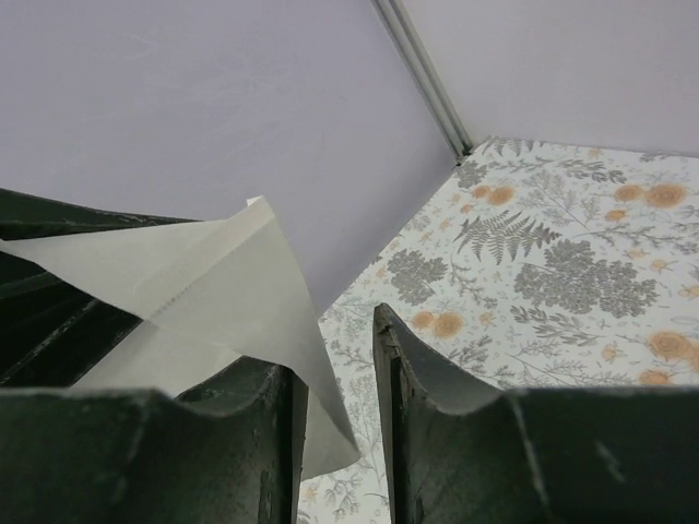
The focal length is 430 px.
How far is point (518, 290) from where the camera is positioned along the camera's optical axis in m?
0.540

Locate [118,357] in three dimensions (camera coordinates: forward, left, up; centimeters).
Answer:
(14.0, 7.5, -3.1)

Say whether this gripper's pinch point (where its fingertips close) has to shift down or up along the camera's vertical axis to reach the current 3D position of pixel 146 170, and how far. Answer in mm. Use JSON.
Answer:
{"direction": "up", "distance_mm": 145}

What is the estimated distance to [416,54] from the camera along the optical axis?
720 mm

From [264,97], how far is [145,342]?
567 millimetres

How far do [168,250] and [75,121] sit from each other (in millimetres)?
516

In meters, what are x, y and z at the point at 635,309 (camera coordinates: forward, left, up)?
(0.444, -0.301, -0.048)

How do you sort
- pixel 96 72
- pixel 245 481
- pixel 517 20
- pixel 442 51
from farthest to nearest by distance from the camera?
pixel 442 51 > pixel 517 20 > pixel 96 72 > pixel 245 481

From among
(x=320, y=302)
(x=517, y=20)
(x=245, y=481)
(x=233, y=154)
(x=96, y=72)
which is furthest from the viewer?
(x=320, y=302)

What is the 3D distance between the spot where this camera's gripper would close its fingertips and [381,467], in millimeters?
407

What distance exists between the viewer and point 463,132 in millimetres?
822

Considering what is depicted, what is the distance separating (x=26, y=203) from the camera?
0.112 metres

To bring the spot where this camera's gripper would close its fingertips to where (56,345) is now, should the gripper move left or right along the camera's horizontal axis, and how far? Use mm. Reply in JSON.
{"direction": "left", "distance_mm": 85}

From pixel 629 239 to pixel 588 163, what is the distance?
16.1 cm

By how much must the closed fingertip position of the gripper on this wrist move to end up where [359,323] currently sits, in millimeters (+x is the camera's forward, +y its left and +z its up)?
(516, -21, -76)

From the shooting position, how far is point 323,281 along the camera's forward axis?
78.7cm

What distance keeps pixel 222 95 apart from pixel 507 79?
42.5 cm

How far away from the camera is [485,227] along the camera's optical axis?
2.119ft

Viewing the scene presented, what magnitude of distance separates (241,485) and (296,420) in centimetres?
4.0

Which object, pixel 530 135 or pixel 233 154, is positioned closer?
pixel 233 154

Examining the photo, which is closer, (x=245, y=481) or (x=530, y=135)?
(x=245, y=481)

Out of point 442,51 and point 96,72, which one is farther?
point 442,51

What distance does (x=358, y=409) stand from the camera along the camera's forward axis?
0.563 metres

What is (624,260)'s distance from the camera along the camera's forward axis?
0.485m

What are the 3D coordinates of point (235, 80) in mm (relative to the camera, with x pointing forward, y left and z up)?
(606, 160, 261)

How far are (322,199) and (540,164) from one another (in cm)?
35.4

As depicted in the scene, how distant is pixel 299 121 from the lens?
0.674 metres
